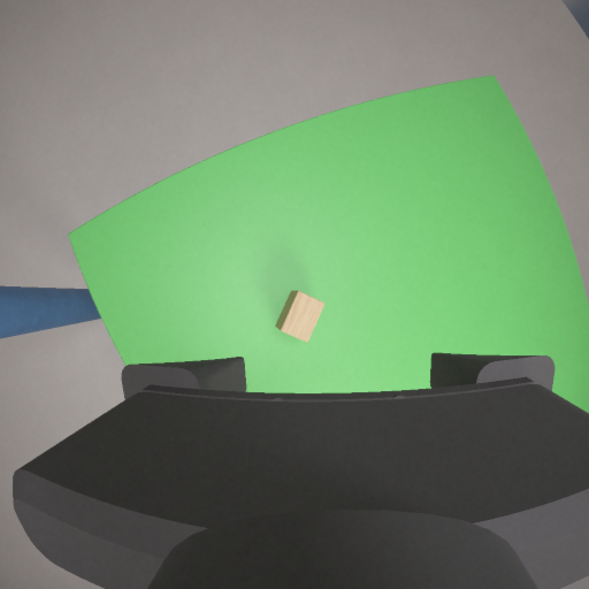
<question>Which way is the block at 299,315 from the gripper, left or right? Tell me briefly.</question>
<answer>The block at 299,315 lies to the gripper's left.</answer>
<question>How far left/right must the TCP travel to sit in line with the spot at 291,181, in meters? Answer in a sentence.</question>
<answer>The arm's lateral step to align the jaws with the spot at 291,181 is 0.057 m left.</answer>
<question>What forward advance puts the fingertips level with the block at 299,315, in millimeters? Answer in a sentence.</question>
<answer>The approach-axis offset between the TCP and the block at 299,315 is 203 mm.</answer>
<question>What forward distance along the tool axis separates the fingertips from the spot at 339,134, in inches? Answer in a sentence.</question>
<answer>The spot at 339,134 lies ahead of the gripper tips, along the gripper axis, by 11.4 in.</answer>
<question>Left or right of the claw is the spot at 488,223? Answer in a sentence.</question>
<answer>In this image, the spot at 488,223 sits on the gripper's right.</answer>
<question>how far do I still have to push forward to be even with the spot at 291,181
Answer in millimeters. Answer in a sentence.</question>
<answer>Along the gripper's pointing direction, the spot at 291,181 lies ahead of the fingertips by 264 mm.</answer>
